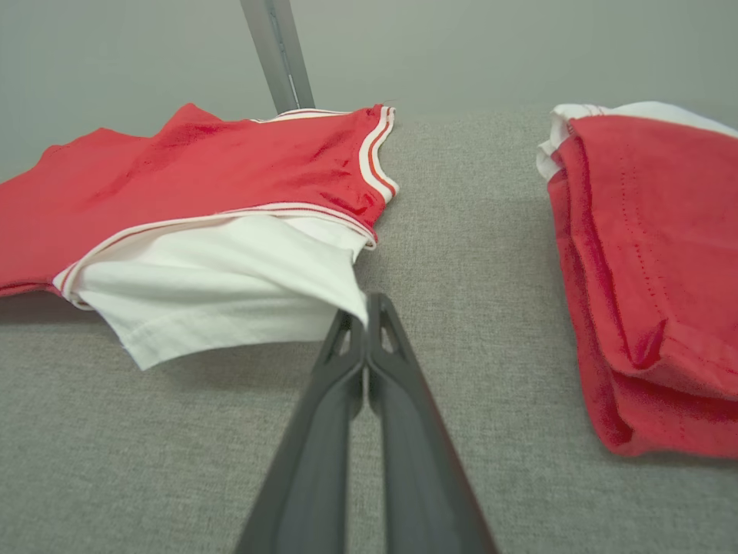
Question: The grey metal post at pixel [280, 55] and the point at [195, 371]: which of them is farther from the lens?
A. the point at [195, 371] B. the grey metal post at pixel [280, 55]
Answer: B. the grey metal post at pixel [280, 55]

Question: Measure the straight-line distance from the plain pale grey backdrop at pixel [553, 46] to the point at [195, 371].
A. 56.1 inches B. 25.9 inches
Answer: B. 25.9 inches

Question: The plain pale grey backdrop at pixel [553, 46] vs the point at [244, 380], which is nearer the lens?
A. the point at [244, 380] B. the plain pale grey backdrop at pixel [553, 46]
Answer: A. the point at [244, 380]

